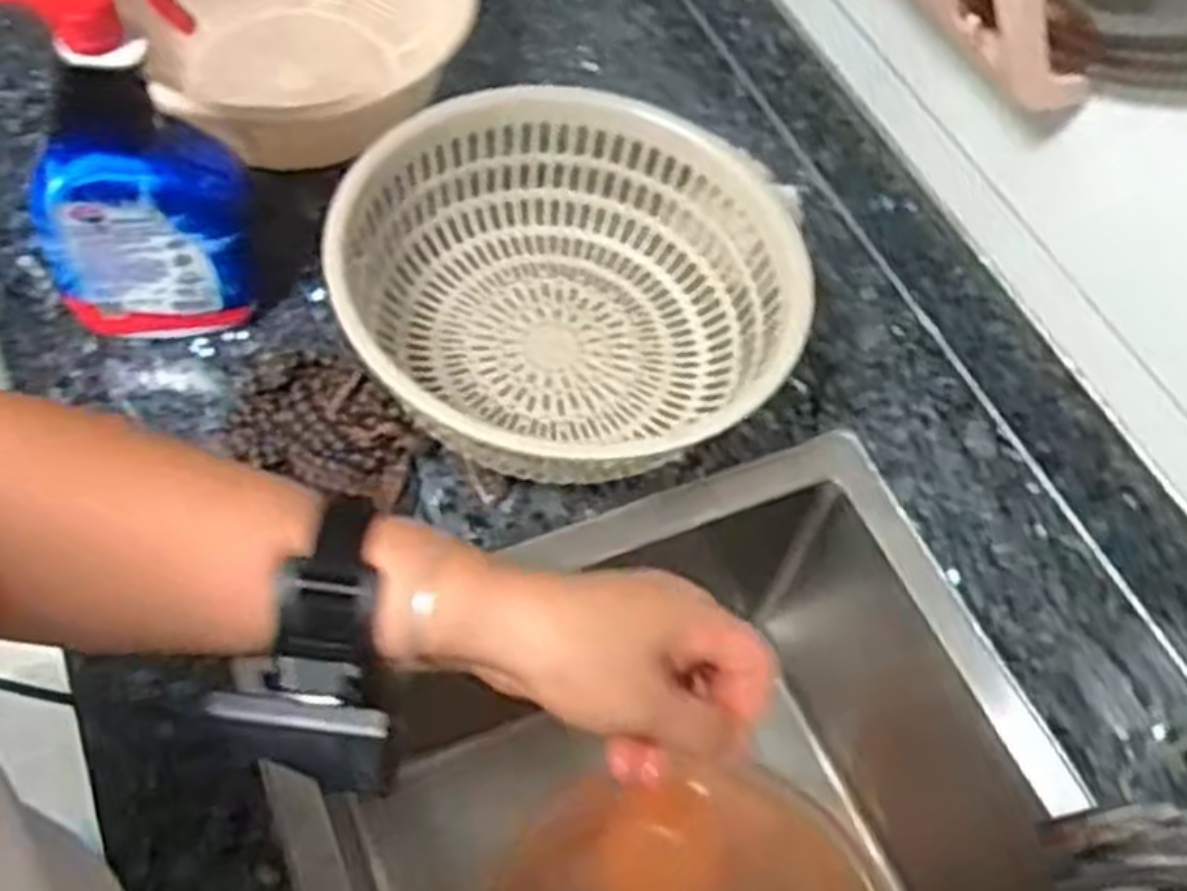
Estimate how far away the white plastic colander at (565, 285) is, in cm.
70.0
